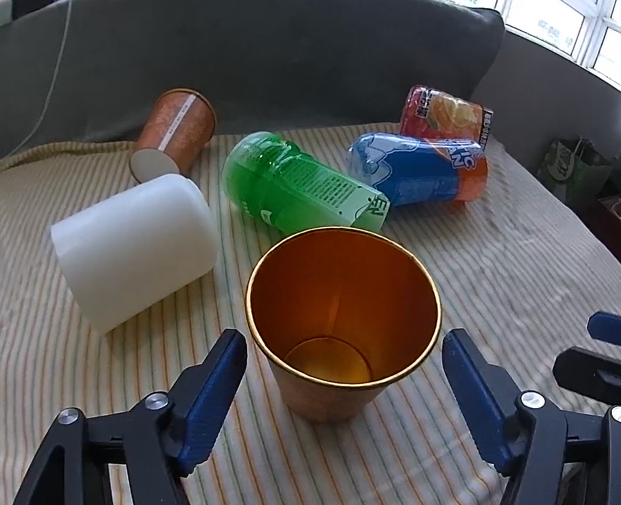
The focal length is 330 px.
What's the distance from my viewpoint to the striped table located at (x=503, y=266)?
[A] 53.2 centimetres [B] 25.1 centimetres [C] 11.8 centimetres [D] 112.9 centimetres
[B]

Which object lies further away from the lens, the surface at (x=98, y=345) or the surface at (x=430, y=309)?
[A] the surface at (x=430, y=309) [B] the surface at (x=98, y=345)
[B]

Please tell me the depth of the surface at (x=468, y=2) as seen from the camera.
[A] 550.1 centimetres [B] 309.9 centimetres [C] 98.4 centimetres [D] 174.6 centimetres
[C]

Relative to the camera, is the surface at (x=450, y=268) nearer than the surface at (x=620, y=329)?
[A] No [B] Yes
[A]

depth from camera for the surface at (x=185, y=110)
[A] 55.0 centimetres [B] 27.1 centimetres
[B]

the depth at the surface at (x=325, y=258)?
[A] 14.8 centimetres [B] 28.2 centimetres [C] 54.0 centimetres
[A]

If you measured straight from the striped table located at (x=503, y=266) to the surface at (x=468, y=2) with a ruler, what would you get?
[A] 25.3 centimetres [B] 137.1 centimetres [C] 44.5 centimetres [D] 78.1 centimetres
[B]

Determine the distance from the surface at (x=430, y=309) to the surface at (x=450, y=268).
[A] 25.8 centimetres [B] 14.2 centimetres [C] 46.8 centimetres [D] 85.0 centimetres
[B]

